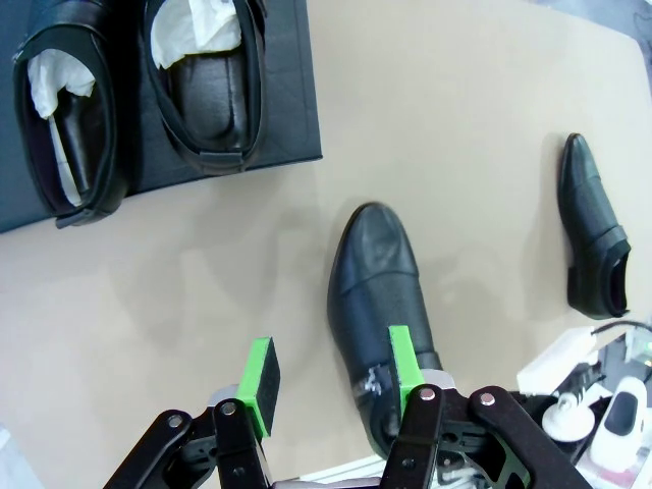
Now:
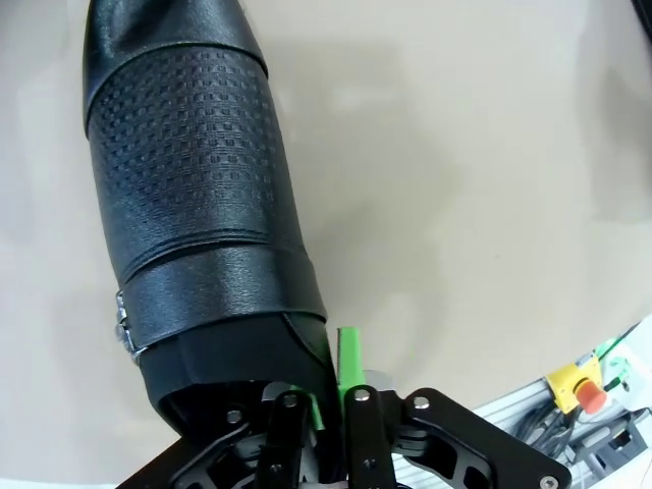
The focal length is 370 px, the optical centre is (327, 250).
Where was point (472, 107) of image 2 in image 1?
[476, 274]
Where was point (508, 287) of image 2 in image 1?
[484, 353]
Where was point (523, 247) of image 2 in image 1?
[491, 334]
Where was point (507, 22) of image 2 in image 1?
[496, 236]
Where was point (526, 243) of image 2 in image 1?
[493, 332]
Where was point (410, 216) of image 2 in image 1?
[448, 320]
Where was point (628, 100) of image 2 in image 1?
[547, 262]
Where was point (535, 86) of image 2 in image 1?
[503, 263]
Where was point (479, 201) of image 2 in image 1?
[475, 313]
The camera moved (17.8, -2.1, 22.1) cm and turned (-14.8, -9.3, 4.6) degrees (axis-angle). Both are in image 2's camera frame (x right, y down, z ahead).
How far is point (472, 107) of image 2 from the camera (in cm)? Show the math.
Match in image 1: (476, 274)
Lens distortion: too large to triangulate
Estimated depth ≈ 17.2 cm
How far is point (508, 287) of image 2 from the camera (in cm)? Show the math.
Match in image 1: (484, 353)
Lens distortion: too large to triangulate
Estimated depth ≈ 21.9 cm
